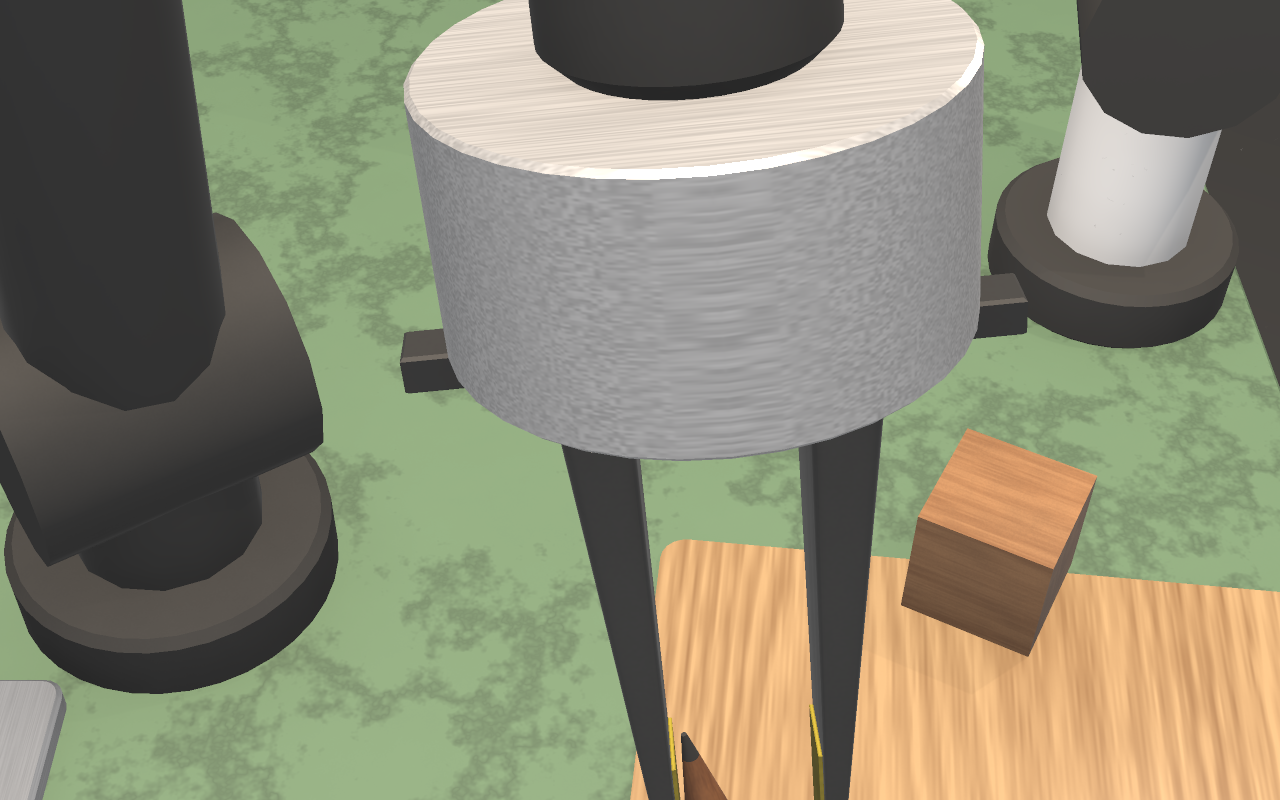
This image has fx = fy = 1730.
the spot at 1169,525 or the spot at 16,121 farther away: The spot at 1169,525.
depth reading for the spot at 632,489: 24.9 cm.
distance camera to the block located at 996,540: 69.0 cm.
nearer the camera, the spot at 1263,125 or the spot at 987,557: The spot at 987,557.
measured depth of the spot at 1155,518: 77.9 cm.
